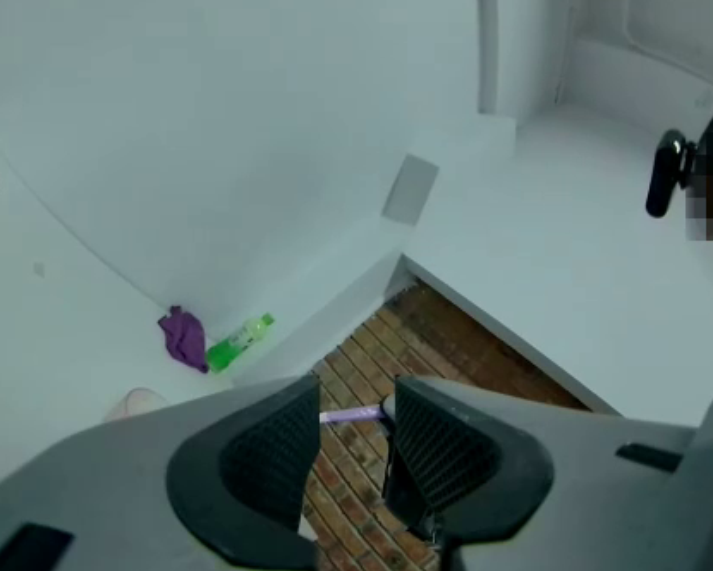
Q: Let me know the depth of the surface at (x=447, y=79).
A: 69.8 cm.
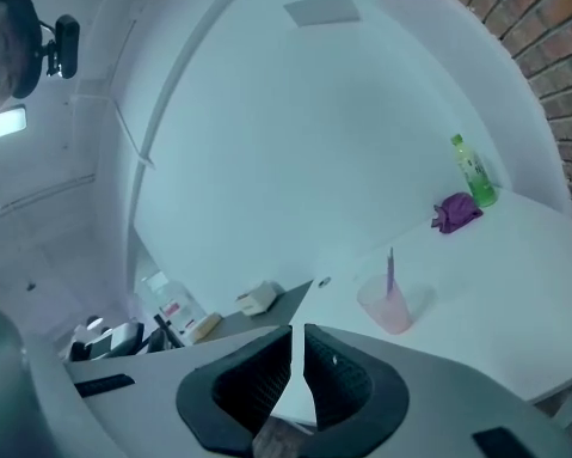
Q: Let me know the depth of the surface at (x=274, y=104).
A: 64.0 cm.
